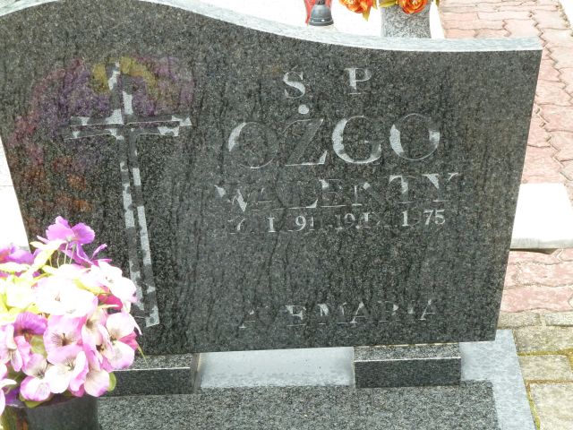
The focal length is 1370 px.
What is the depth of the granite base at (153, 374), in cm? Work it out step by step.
Endpoints: (116, 376), (197, 373)
True size ≈ 16.2 cm
Size in pixels = √((197 - 116)² + (376 - 373)²) = 81 px
Distance = focal length · true size / size in pixels = 1370 · 16.2 / 81 = 274.0 cm
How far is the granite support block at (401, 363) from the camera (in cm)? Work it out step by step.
Endpoints: (353, 368), (461, 363)
True size ≈ 21.0 cm
Size in pixels = √((461 - 353)² + (368 - 363)²) = 108 px
Distance = focal length · true size / size in pixels = 1370 · 21.0 / 108 = 266.4 cm
